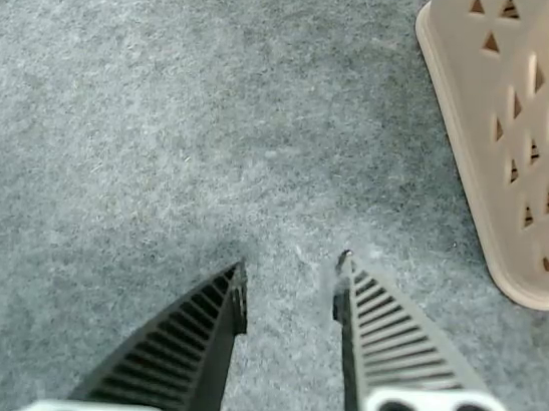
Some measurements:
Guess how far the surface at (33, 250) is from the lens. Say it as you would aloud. nineteen centimetres
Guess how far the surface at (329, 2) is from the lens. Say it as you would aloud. twenty-two centimetres
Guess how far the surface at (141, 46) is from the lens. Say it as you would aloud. twenty-two centimetres
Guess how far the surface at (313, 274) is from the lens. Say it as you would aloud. eighteen centimetres
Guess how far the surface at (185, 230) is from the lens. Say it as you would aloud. nineteen centimetres
